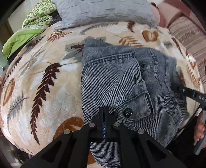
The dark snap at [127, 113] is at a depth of 11.5 cm.
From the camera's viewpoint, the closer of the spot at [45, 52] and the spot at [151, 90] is the spot at [151, 90].
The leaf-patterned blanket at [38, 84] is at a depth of 16.9 cm.
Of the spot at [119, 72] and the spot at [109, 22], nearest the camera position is the spot at [119, 72].
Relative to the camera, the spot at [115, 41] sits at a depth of 24.4 cm.
